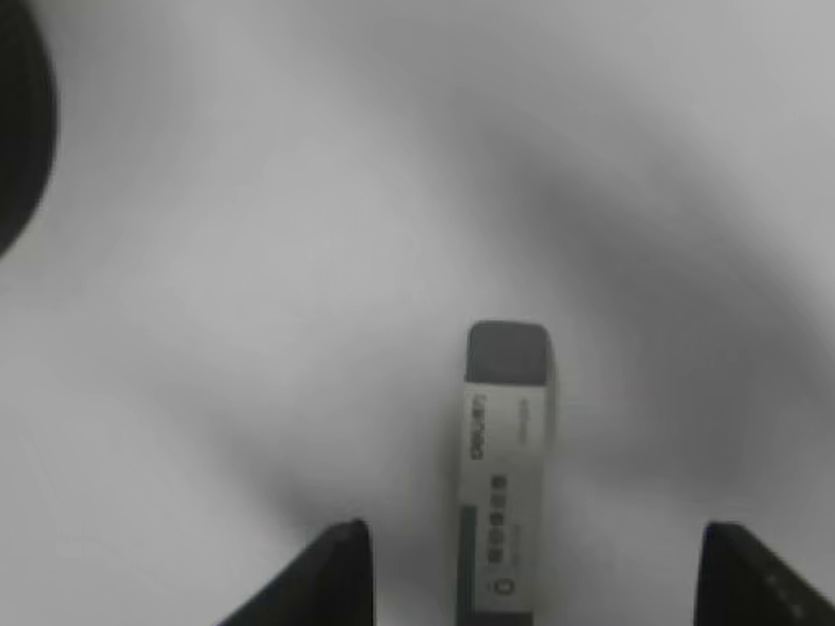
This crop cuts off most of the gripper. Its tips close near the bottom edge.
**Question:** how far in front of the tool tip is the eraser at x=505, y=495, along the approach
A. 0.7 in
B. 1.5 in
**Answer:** B. 1.5 in

